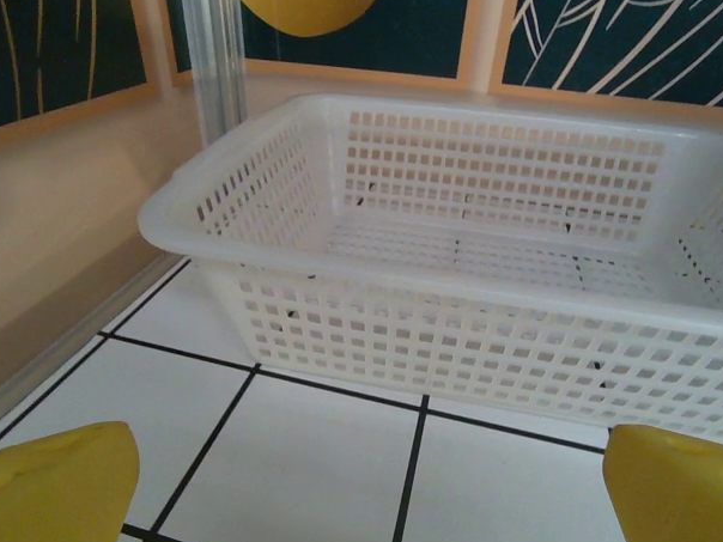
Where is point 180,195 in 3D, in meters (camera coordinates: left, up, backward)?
(0.088, 0.037, -0.231)

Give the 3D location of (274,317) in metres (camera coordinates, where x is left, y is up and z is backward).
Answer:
(0.043, -0.023, -0.232)

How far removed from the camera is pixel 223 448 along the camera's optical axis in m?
0.231

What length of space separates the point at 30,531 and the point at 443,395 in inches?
8.47

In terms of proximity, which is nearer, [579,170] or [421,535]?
[421,535]

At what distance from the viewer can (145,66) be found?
40.2 cm

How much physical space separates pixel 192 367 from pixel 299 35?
34.3 centimetres

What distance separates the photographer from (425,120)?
1.280 ft

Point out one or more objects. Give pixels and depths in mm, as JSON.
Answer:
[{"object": "metal post", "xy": [214, 47], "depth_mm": 461}]

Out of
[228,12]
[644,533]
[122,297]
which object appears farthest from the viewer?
[228,12]

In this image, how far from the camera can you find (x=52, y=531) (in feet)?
0.229

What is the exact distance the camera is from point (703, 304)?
312 mm

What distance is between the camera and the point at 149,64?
405 mm

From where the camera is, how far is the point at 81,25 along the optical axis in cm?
33.6

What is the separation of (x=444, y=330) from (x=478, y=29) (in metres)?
0.329

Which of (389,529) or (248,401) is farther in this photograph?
(248,401)

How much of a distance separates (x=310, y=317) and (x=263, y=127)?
0.164 metres

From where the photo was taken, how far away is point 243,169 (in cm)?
29.2
